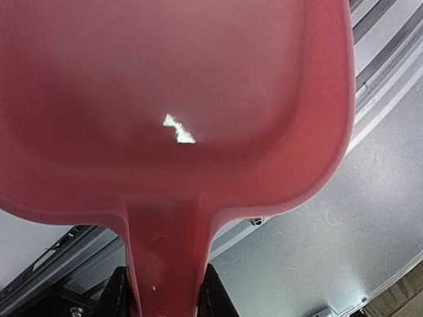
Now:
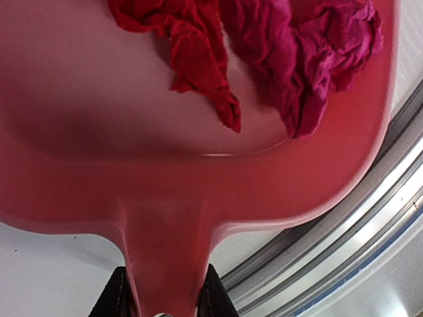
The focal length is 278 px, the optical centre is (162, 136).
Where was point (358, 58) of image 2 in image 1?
moved
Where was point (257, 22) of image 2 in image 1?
out of view
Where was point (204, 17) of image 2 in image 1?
moved
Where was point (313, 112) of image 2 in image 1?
moved
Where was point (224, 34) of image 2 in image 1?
out of view
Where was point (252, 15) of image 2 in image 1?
moved
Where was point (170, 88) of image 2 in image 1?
moved
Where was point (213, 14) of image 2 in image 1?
out of view
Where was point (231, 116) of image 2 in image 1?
moved
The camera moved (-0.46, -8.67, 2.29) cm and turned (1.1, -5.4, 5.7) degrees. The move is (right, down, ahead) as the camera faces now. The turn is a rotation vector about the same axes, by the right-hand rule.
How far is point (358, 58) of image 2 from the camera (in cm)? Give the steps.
Same point in image 1: it moved, so can't triangulate
Depth ≈ 6.4 cm
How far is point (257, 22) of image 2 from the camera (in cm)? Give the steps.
Same point in image 1: out of view, so can't triangulate
Depth ≈ 6.5 cm
